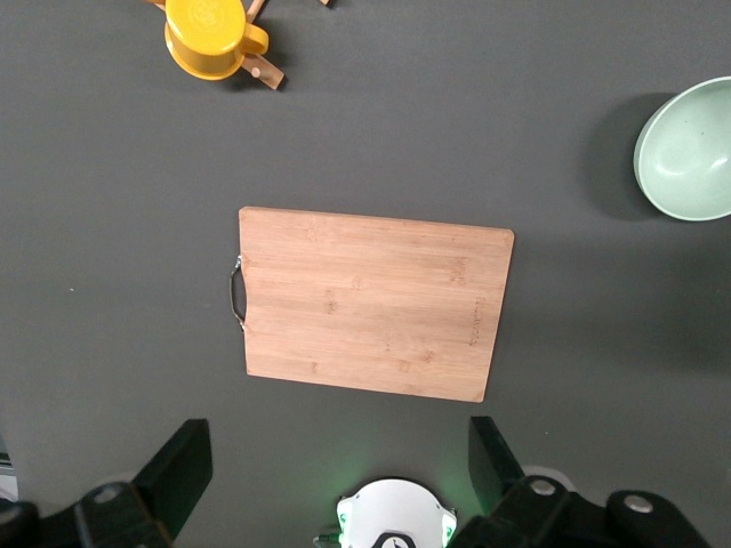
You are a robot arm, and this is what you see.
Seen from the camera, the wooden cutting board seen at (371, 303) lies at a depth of 56.3 centimetres.
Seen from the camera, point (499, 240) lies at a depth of 51.6 centimetres.
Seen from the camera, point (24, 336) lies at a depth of 65.5 centimetres.
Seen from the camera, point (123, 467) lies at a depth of 72.8 centimetres.
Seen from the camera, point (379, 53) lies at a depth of 47.4 centimetres.
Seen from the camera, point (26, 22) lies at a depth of 50.2 centimetres.
